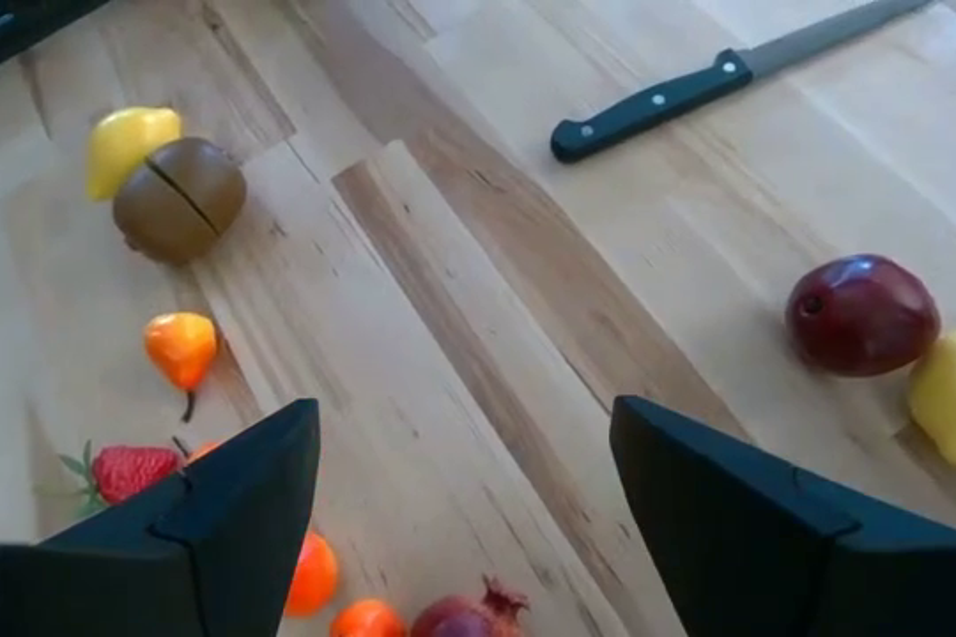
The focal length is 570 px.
<question>How far to the left or right of where the gripper is pointing is the strawberry @ (x=126, y=469)? I need it in centimeters. Reply in plain English.</question>
<answer>I need to move sideways to line up with the strawberry @ (x=126, y=469), and the move is 13.9 cm to the left.</answer>
<question>How far to the left or right of where the gripper is pointing is the red apple @ (x=863, y=314)? I need it in centimeters. Reply in plain English.</question>
<answer>I need to move sideways to line up with the red apple @ (x=863, y=314), and the move is 15.4 cm to the right.</answer>
<question>Depth reading at the strawberry @ (x=126, y=469)? I need it in centimeters. Reply in plain English.</question>
<answer>The camera is separated from the strawberry @ (x=126, y=469) by 24.7 cm.</answer>
